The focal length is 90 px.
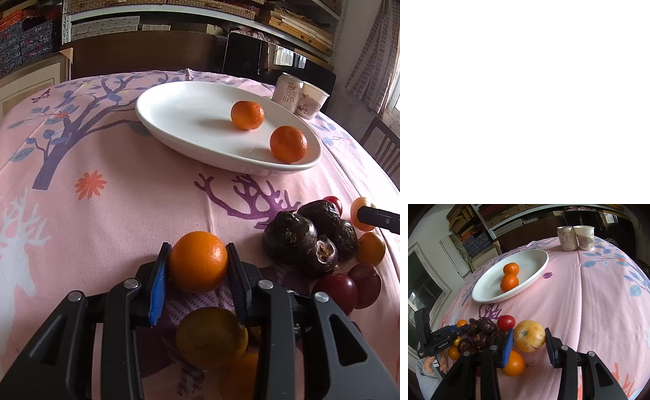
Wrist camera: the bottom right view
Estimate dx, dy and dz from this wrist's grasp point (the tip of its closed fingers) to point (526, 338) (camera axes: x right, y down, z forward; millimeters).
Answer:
(-5, 0, -27)

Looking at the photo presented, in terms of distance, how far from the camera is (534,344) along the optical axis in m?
0.099

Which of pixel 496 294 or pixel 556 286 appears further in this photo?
pixel 496 294

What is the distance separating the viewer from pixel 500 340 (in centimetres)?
9.2

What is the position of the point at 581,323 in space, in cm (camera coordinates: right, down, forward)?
(7.4, 2.3, 11.8)

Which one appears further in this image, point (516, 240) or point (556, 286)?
point (516, 240)

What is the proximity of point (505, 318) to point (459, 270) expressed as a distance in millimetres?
1546

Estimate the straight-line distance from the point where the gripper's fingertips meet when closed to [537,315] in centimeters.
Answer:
3.8

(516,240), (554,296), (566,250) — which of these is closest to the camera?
(554,296)

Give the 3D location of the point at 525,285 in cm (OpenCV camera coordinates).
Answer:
(-0.8, -4.0, 17.3)

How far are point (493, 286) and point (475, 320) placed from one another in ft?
0.471

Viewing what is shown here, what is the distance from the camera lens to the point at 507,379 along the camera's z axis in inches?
4.19

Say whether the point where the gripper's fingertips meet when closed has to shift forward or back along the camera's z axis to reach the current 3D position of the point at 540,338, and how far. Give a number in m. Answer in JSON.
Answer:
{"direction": "back", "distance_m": 0.027}

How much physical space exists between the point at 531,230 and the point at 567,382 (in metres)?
1.186

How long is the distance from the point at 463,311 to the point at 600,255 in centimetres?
49.4

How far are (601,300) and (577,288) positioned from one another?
2.04 inches

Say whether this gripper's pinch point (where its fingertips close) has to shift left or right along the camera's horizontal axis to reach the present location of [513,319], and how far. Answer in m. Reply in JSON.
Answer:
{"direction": "left", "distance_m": 0.028}

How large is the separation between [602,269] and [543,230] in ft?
3.220

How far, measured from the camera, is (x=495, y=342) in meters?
0.129

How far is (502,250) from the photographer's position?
3.356 ft

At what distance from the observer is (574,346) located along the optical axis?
0.103m

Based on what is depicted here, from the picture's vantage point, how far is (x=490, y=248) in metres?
0.988

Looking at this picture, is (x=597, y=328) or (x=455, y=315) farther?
(x=455, y=315)

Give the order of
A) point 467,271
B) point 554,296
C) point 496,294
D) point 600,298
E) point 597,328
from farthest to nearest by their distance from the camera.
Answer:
point 467,271
point 496,294
point 554,296
point 600,298
point 597,328

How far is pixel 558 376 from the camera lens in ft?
0.283

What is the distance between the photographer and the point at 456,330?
0.557 ft

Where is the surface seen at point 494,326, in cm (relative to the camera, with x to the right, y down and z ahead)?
(-6.3, 3.6, 15.6)
